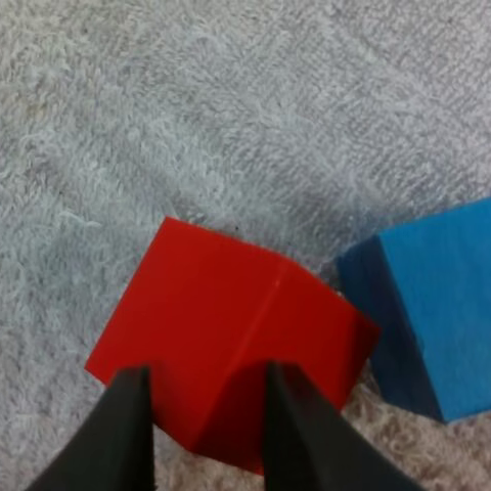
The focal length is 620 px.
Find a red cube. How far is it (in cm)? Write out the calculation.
Position in the image: (214, 306)
Edges: (181, 444), (284, 257)
Size in pixels = sqrt((284 - 181)^2 + (444 - 257)^2) = 213 px
Physical size: about 3.9 cm
Depth = focal length * physical size / size in pixels = 620 * 3.9 / 213 = 11.4 cm
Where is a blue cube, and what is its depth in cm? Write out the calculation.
Position in the image: (418, 276)
Edges: (411, 222), (466, 416)
Size in pixels = sqrt((466 - 411)^2 + (416 - 222)^2) = 202 px
Physical size: about 3.8 cm
Depth = focal length * physical size / size in pixels = 620 * 3.8 / 202 = 11.7 cm
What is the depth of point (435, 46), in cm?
17.4
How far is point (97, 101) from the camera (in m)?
0.175
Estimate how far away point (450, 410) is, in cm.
11.8
